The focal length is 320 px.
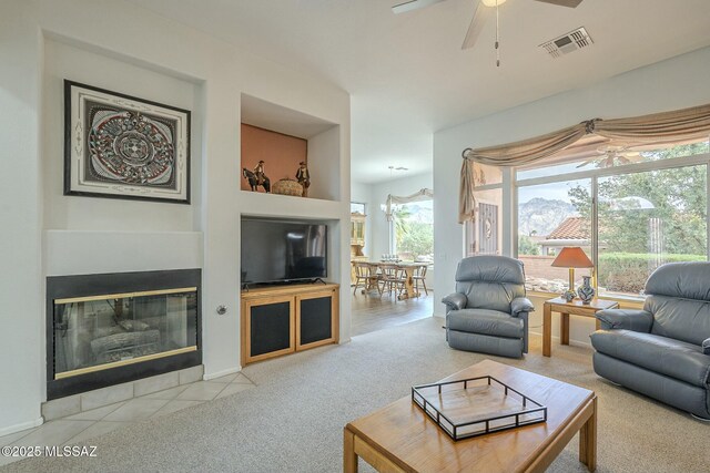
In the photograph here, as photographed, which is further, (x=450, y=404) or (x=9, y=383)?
(x=9, y=383)

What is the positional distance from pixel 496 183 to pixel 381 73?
247cm

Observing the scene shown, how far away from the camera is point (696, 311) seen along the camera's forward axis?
2730 millimetres

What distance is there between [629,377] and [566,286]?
1871mm

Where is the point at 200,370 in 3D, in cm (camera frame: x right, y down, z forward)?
(-141, 122, 293)

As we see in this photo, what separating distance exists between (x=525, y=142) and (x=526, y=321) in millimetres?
2411

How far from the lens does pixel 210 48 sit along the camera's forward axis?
3.00 meters

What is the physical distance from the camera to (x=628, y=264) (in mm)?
3750

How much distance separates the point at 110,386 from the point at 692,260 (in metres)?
5.46

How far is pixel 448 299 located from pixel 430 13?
9.65 feet

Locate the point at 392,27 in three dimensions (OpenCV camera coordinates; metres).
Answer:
(0.33, -1.84, 2.83)

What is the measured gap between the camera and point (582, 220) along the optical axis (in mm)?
4117

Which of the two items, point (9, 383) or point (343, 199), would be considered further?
point (343, 199)

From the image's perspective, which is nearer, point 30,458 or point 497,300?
point 30,458

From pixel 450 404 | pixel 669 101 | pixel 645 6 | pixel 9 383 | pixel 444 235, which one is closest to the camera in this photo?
pixel 450 404

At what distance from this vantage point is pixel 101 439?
204cm

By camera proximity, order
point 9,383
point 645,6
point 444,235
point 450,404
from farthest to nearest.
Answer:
point 444,235, point 645,6, point 9,383, point 450,404

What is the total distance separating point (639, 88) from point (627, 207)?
1315 millimetres

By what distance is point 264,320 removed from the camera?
11.2 feet

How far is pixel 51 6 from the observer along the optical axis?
2.30 m

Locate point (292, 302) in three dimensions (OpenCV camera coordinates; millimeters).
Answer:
(-700, 743, 3596)

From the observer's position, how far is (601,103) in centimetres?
379

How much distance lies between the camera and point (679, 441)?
2.00m
